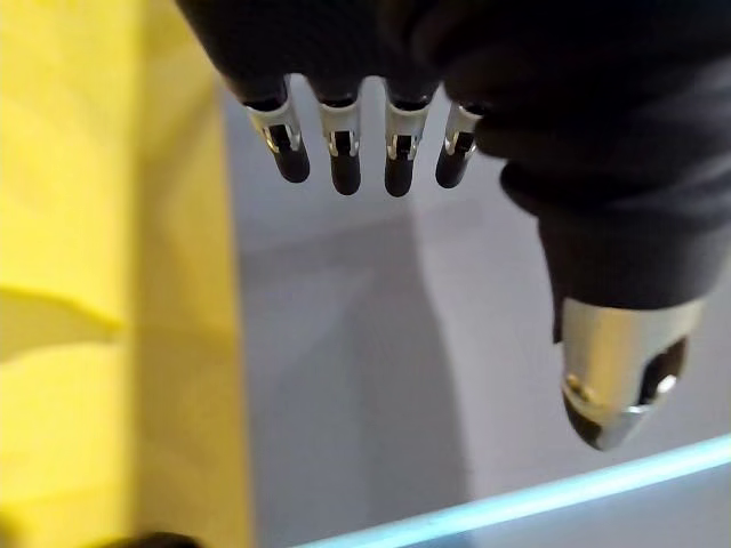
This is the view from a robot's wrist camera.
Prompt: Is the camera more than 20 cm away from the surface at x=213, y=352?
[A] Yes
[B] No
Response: [A]

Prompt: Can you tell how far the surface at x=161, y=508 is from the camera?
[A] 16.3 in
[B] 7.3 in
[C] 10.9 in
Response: [C]

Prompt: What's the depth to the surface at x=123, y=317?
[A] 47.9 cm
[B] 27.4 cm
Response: [B]

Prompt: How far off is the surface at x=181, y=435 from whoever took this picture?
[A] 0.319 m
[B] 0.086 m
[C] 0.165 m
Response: [A]

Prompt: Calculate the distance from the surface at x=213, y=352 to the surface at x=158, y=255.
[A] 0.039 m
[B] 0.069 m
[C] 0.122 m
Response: [C]

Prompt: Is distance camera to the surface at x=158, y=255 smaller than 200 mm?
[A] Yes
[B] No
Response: [B]

